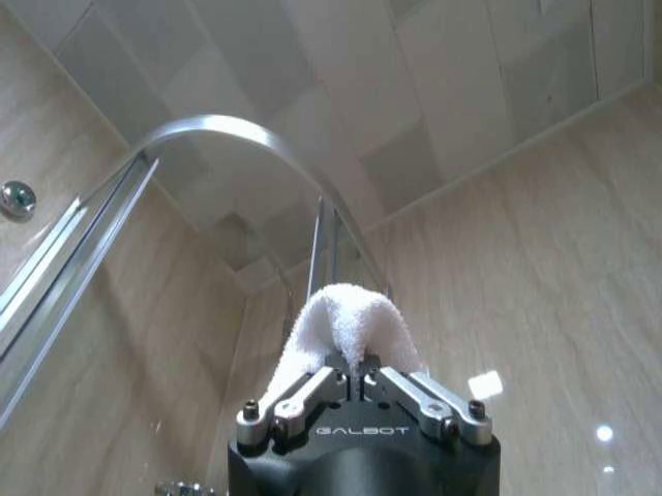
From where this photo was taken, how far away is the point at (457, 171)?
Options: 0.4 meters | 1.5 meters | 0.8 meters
1.5 meters

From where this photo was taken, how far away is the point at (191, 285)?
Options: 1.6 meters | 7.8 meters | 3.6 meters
1.6 meters

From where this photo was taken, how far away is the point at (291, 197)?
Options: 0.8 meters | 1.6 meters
1.6 meters

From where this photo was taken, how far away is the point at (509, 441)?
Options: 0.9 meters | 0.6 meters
0.9 meters

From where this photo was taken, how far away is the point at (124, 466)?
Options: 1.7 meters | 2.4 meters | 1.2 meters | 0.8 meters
1.2 meters

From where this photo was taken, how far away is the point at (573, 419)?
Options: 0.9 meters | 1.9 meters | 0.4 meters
0.9 meters

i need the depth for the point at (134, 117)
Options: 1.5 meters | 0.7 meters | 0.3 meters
1.5 meters

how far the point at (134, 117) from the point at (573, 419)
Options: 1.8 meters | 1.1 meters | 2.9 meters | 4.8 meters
1.8 meters

